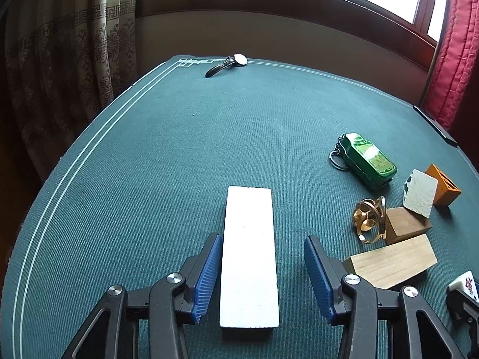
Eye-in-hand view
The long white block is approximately three centimetres in width.
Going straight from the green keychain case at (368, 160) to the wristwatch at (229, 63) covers thirty centimetres.
